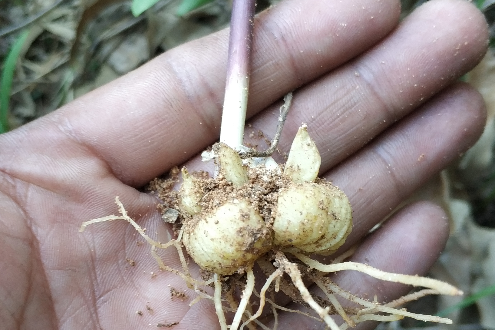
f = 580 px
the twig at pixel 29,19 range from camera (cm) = 23
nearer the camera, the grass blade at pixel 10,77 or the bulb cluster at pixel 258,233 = bulb cluster
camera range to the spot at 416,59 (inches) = 7
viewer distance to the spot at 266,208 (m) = 0.15
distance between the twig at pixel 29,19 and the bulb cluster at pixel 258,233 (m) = 0.15
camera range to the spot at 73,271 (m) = 0.16
